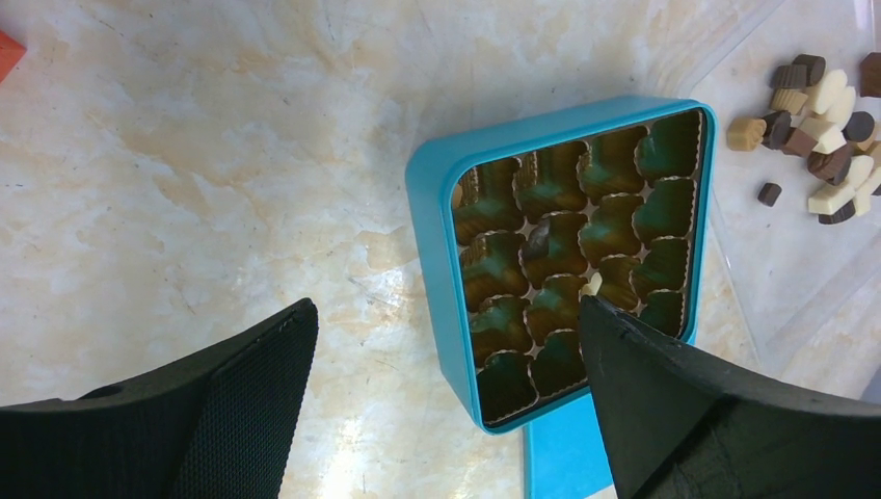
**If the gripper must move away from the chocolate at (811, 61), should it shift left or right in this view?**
left

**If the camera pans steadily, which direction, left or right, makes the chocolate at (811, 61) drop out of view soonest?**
left

